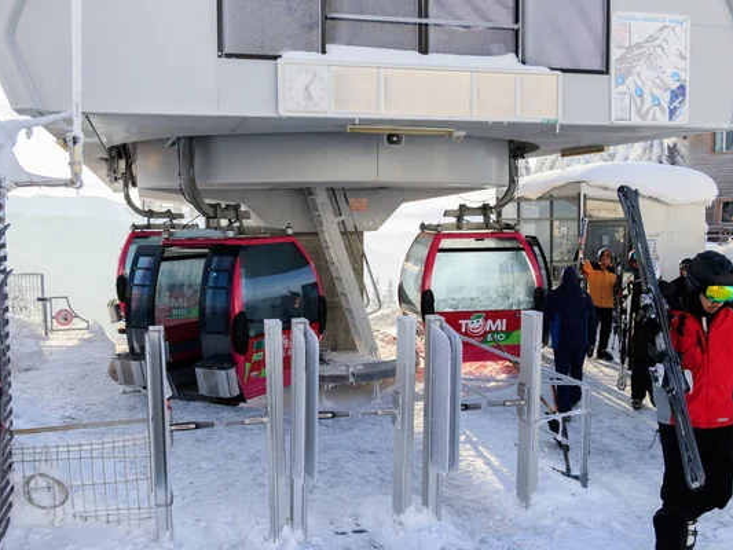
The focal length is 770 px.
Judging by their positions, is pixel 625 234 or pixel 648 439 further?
pixel 625 234

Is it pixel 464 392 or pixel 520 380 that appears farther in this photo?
pixel 464 392

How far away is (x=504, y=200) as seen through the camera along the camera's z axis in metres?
10.4

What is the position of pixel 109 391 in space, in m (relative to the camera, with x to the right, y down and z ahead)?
(-3.24, 1.46, 9.62)

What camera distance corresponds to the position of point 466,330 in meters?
9.39

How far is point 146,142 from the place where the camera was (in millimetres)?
10012

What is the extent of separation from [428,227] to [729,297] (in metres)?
6.43

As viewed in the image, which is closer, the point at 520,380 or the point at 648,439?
the point at 520,380

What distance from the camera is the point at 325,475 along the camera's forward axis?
20.5ft

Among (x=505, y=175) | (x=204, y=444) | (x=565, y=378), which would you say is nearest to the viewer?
(x=565, y=378)

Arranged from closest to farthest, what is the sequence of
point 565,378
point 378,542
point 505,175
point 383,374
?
point 378,542, point 565,378, point 383,374, point 505,175

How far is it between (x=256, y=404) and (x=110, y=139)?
376 cm

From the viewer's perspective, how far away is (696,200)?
1895 cm

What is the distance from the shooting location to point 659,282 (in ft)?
15.7

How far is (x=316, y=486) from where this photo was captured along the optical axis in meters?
5.96

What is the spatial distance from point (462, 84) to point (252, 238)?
9.16ft

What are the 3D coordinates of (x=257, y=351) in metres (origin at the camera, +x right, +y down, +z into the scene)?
(-1.18, 0.83, 8.30)

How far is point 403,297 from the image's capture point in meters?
11.2

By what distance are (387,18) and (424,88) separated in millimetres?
857

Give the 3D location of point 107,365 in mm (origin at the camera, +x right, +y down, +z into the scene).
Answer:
(-3842, 1339, 11349)

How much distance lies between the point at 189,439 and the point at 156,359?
9.69 feet

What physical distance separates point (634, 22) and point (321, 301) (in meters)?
4.70

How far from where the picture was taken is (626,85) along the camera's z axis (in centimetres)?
851
